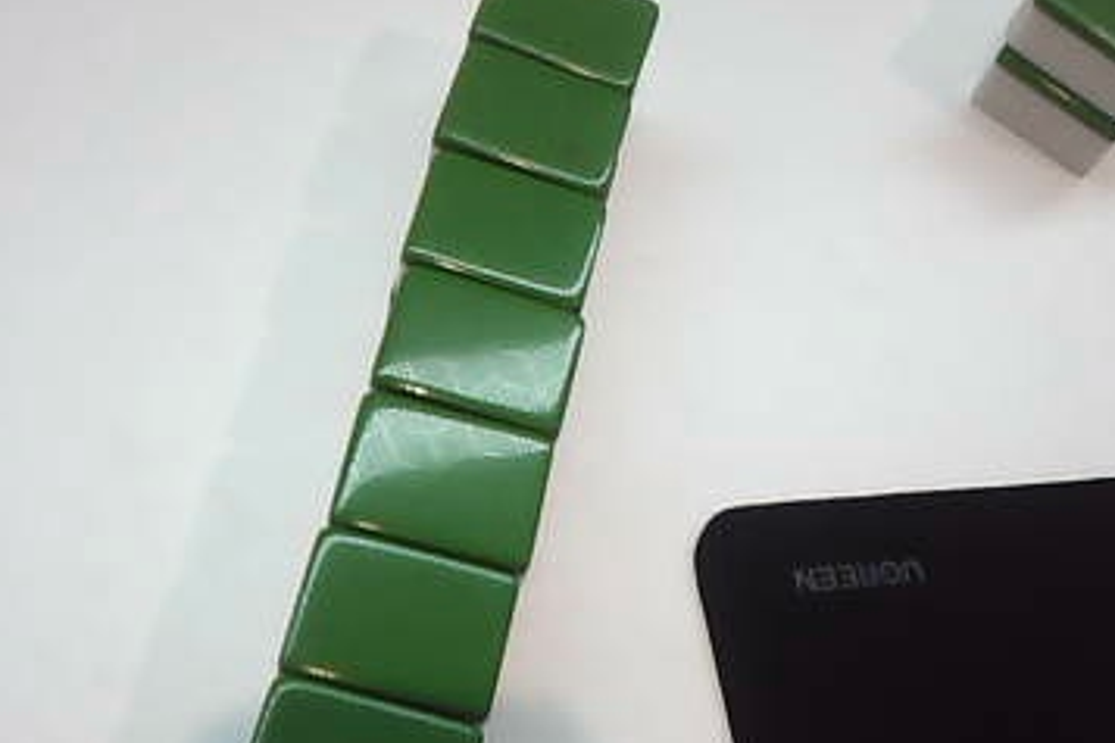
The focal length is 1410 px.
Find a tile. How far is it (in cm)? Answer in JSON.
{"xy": [401, 622], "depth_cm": 28.8}
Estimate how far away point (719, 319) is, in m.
0.390
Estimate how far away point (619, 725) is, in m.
0.337
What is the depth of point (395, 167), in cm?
38.6
